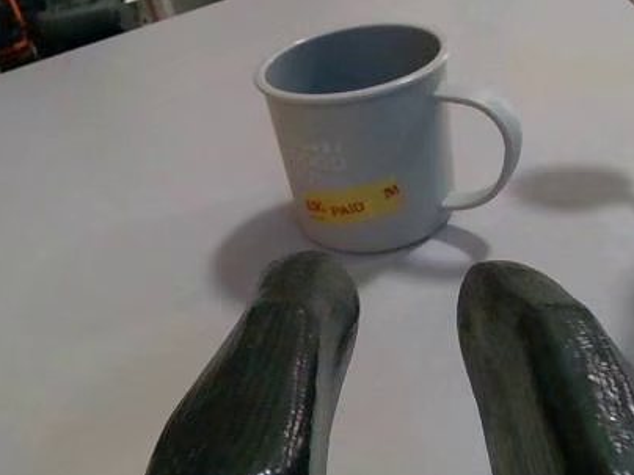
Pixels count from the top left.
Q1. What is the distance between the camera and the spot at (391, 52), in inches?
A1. 11.4 inches

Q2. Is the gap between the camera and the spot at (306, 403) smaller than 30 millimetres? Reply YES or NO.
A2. NO

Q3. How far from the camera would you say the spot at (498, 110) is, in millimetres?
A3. 235 millimetres

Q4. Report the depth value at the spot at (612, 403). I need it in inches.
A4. 2.4 inches

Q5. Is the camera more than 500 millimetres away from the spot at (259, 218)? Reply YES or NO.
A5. NO

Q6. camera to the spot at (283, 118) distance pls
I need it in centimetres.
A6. 25.5 centimetres

